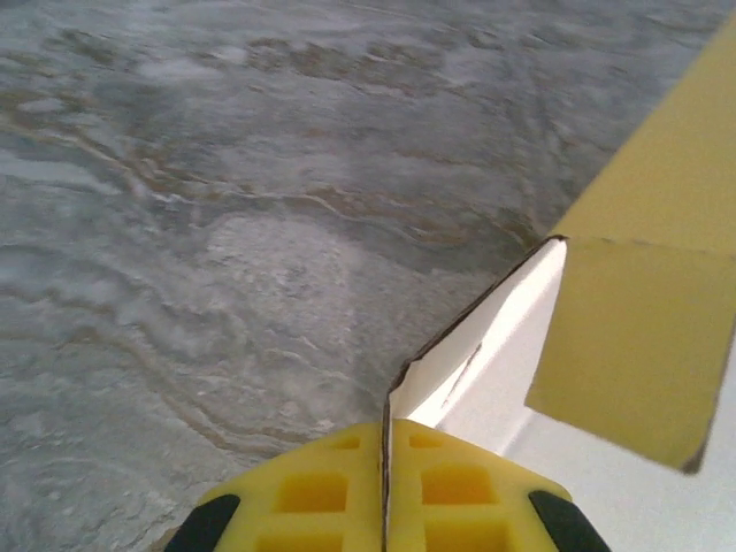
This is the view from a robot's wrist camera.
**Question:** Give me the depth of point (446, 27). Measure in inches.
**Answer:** 11.8 in

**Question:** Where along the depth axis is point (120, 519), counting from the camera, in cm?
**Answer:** 15.0 cm

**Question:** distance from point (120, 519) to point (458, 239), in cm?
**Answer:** 18.2 cm

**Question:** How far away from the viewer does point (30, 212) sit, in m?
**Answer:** 0.184 m

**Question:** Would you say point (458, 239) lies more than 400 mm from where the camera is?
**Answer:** no

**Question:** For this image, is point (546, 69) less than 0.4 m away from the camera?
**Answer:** yes

